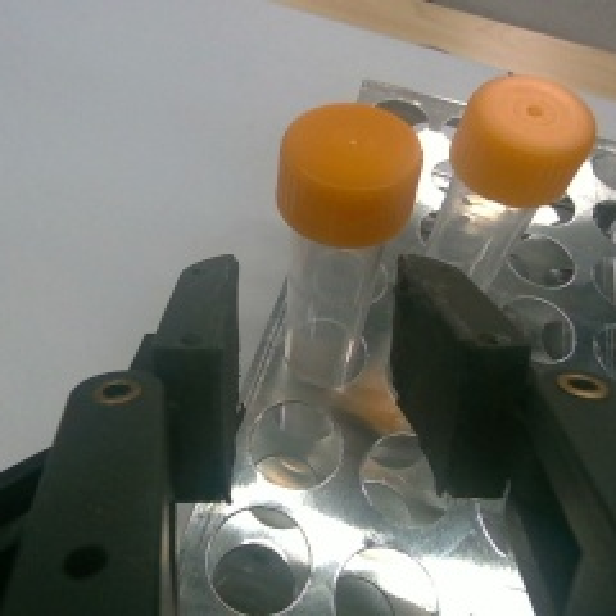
> Suppose the frame gets spun around a half turn. Would the orange cap seen at column 350, row 147 then be to the right or left of the orange-capped tube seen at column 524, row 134?
(A) right
(B) left
(A) right
> Which direction, left or right in the image, do you nudge the orange cap seen at column 350, row 147 to move it farther from the orange-capped tube?
(A) right
(B) left
(B) left
